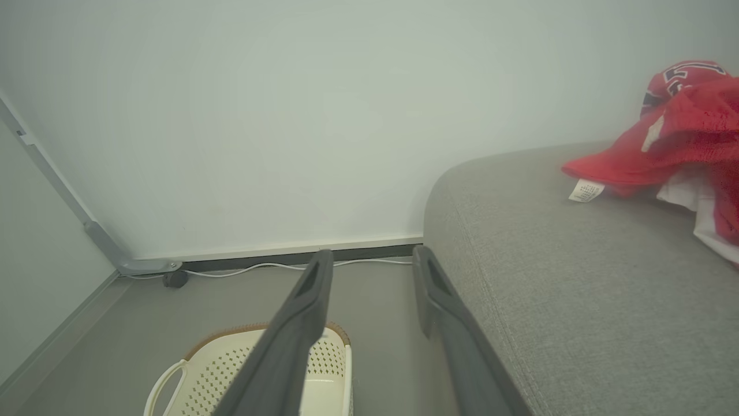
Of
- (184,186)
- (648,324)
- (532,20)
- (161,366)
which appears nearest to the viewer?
(648,324)

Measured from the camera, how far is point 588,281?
0.777 ft

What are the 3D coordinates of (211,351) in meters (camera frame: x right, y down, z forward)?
(-0.285, 0.229, 0.509)

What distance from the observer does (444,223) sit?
1.393ft

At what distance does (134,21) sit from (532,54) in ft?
2.594

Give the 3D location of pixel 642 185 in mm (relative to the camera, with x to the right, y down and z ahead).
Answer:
(281, -42, 273)

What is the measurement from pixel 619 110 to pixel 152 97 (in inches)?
40.87

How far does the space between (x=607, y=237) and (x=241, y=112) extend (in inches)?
27.32

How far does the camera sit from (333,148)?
677mm

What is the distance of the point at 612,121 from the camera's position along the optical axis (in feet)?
1.974

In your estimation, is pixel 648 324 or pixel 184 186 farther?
pixel 184 186

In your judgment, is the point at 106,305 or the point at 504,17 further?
the point at 106,305

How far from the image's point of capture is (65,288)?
2.393 ft

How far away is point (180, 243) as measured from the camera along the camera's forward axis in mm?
883

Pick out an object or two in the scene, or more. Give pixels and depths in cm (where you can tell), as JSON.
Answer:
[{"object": "grey seat", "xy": [577, 289], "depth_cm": 23.6}, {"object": "red clothing", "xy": [687, 127]}]

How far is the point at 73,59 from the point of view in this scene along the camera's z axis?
57.7 centimetres

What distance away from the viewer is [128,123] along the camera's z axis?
0.660m

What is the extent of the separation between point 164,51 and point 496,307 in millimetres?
761
